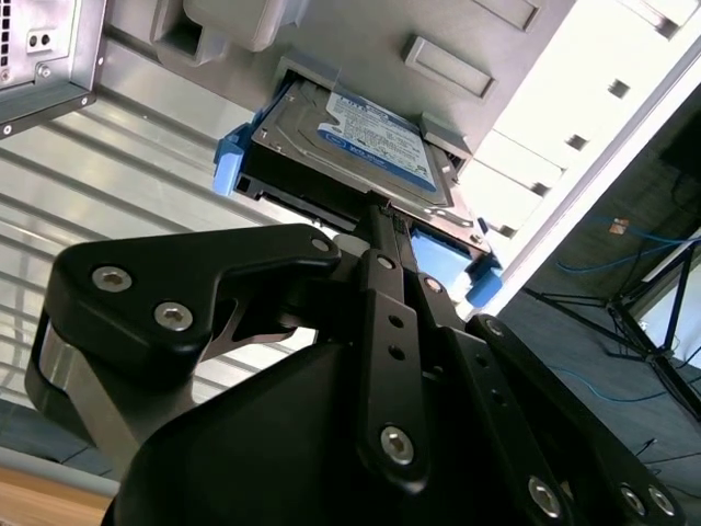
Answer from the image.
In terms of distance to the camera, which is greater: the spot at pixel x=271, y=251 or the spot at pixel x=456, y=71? The spot at pixel x=456, y=71
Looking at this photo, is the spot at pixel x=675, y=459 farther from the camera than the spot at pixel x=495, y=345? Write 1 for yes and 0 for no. 1
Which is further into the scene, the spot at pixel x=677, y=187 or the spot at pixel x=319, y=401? The spot at pixel x=677, y=187
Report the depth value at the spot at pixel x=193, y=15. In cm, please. 13.9 cm
